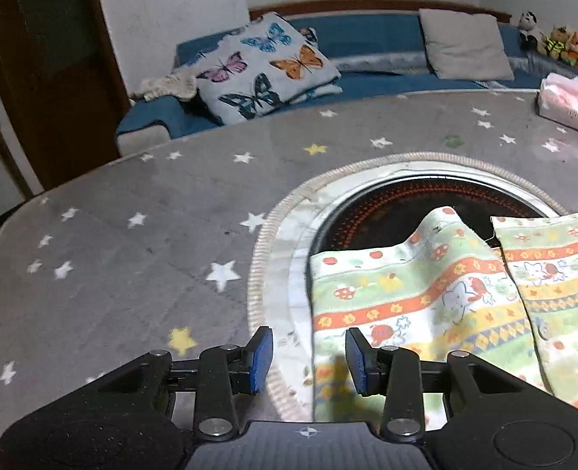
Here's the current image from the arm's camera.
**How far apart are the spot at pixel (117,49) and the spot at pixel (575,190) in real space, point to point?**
That's roughly 2.012 meters.

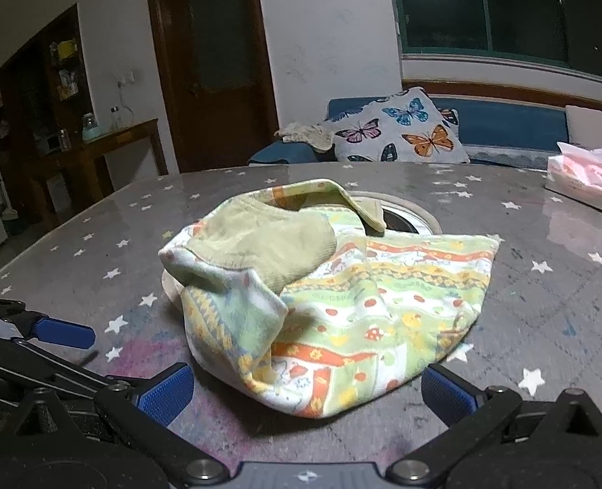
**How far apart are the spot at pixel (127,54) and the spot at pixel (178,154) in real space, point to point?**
That's roughly 0.975 meters.

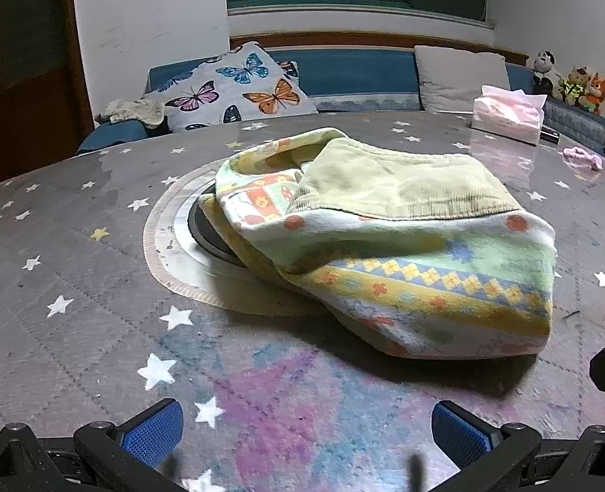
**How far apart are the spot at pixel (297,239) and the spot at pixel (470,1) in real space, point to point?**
That's roughly 3.241 meters.

